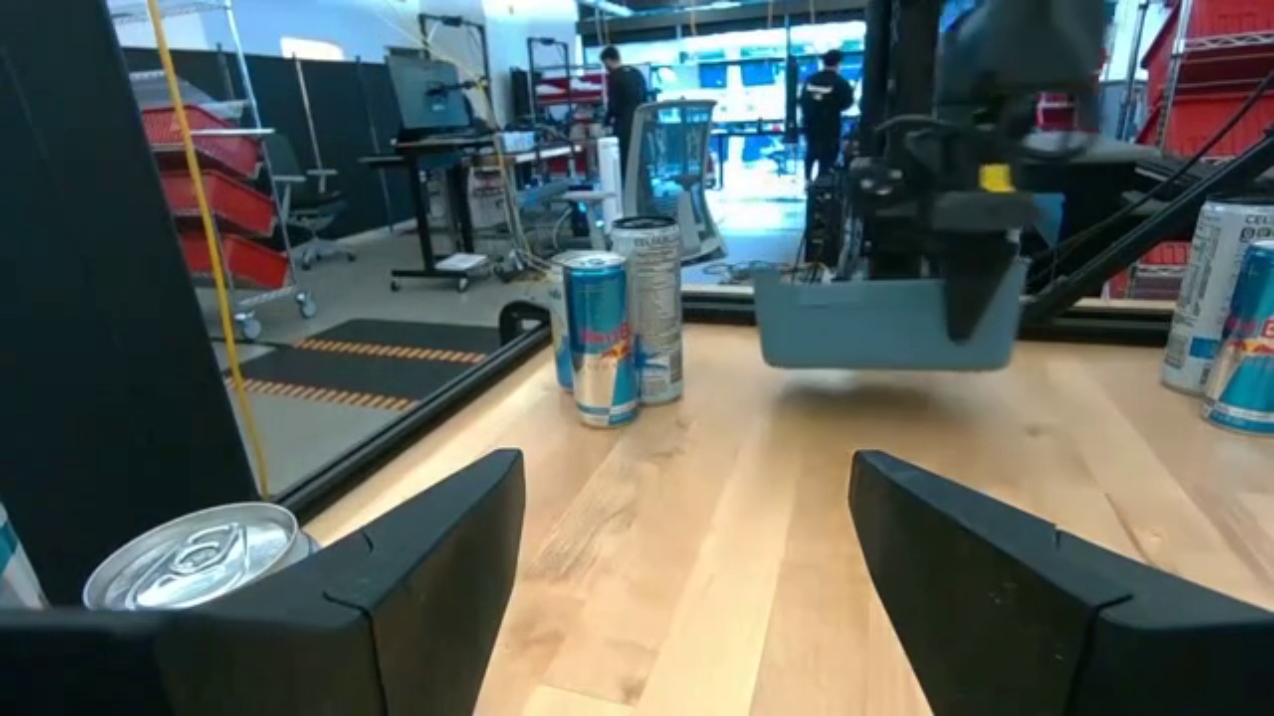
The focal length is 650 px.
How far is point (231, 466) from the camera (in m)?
1.46
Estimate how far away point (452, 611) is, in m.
0.07
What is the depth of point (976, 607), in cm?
7.9
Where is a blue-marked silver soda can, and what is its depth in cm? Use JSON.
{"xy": [213, 549], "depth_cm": 20.0}
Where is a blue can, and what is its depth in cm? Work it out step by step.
Pixel: (594, 271)
Opposite edges: (592, 252), (609, 426)
Span in pixels = √((609 − 592)² + (426 − 252)²) = 175 px
Actual span ≈ 15.2 cm
Distance from the camera = focal length × actual span ÷ span in pixels = 650 × 15.2 ÷ 175 = 56.5 cm
